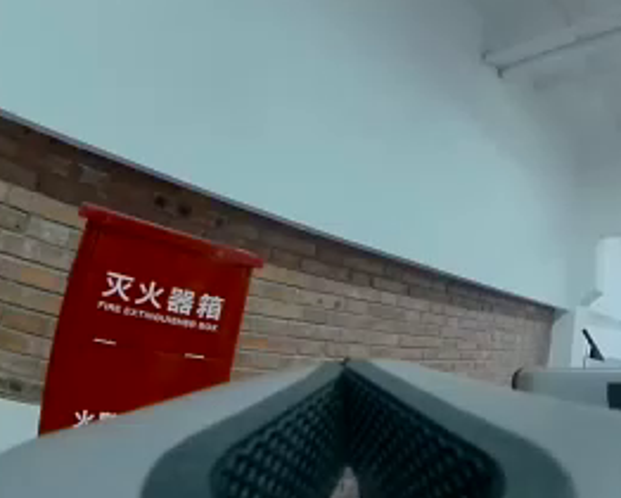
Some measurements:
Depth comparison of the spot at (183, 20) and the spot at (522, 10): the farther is the spot at (522, 10).
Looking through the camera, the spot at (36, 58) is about 0.7m away.
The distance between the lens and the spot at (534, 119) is 2.3m.
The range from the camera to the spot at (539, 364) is 2.7m.
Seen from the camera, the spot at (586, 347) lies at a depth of 2.8m.
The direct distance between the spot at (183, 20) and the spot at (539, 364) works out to 3.4m.
